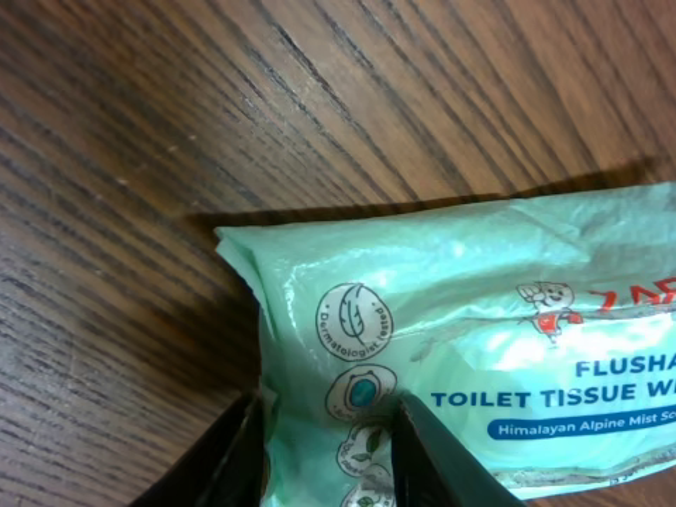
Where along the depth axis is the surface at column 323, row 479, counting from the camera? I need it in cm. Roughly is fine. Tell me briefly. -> About 9cm from the camera.
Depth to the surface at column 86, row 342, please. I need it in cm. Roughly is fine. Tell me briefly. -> 9cm or so.
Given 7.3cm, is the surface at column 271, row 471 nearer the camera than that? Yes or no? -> No.
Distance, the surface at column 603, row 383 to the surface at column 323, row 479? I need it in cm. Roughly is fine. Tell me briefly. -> roughly 6cm
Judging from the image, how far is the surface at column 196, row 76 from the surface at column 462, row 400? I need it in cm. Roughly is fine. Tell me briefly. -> roughly 8cm
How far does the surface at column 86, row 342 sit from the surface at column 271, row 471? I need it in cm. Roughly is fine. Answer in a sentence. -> I get 5cm.
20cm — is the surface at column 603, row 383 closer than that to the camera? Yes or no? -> Yes.
